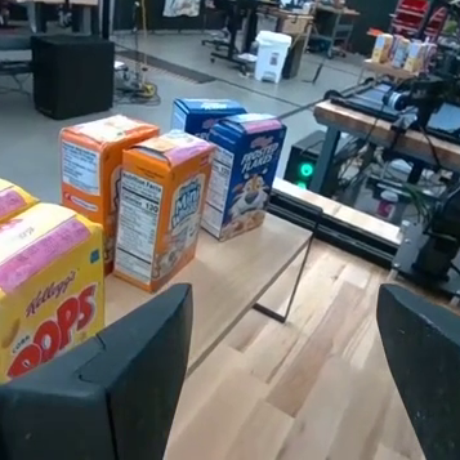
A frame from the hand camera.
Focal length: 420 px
Prompt: Considering the yellow box at x=10, y=290 and the orange box at x=168, y=164, which is farther from the gripper's fingertip position?
Response: the orange box

Prompt: Would a 62 cm advance along the gripper axis move the fingertips beyond the level of the blue box at x=248, y=133? True or false?
Response: true

Prompt: Horizontally, relative to the blue box at x=248, y=133, is the orange box at x=168, y=164 left or right in the picture?
Response: left

Prompt: Where is the blue box at x=248, y=133 vertically in the frame compared to the yellow box at x=10, y=290, up or down?
Response: up

